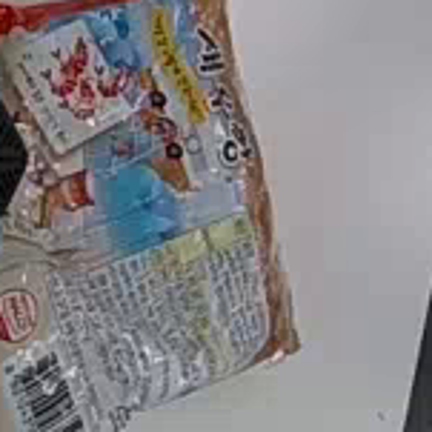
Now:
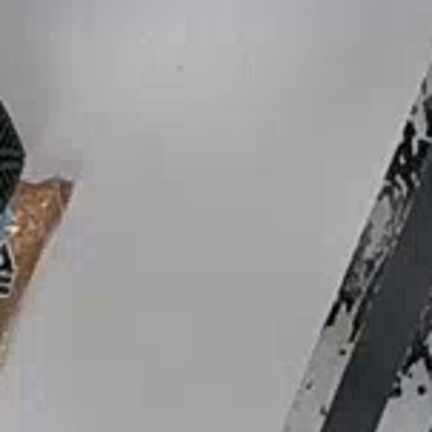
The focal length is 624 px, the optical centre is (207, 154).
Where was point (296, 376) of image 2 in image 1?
[420, 313]
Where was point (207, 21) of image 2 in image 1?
[310, 3]
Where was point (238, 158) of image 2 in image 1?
[350, 121]
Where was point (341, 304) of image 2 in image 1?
hidden
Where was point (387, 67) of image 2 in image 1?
out of view
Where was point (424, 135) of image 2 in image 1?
out of view
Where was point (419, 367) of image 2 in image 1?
out of view
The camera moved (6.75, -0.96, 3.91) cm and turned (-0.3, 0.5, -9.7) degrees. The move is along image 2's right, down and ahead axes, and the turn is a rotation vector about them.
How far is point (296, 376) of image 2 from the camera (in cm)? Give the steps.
Match in image 1: (420, 313)
Lens distortion: small
Without the rotation = (420, 313) rotated by (0.3, -0.5, 9.7) degrees = (384, 342)
Shift in x = 384 - 296 = 88 px
Pixels from centre = 384 - 207 = 177 px
Depth = (focal length × move right - pixels from centre × move ahead) / shift = (624 × 6.75 - 177 × 3.91) / 88 = (4212 - 692.07) / 88 = 3519.93 / 88 = 40.0 cm
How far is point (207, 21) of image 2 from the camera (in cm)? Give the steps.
Match in image 1: (310, 3)
Lens distortion: small
Without the rotation = (310, 3) rotated by (0.3, -0.5, 9.7) degrees = (329, 19)
Shift in x = 329 - 207 = 122 px
Pixels from centre = 329 - 207 = 122 px
Depth = (focal length × move right - pixels from centre × move ahead) / shift = (624 × 6.75 - 122 × 3.91) / 122 = (4212 - 477.02) / 122 = 3734.98 / 122 = 30.6 cm
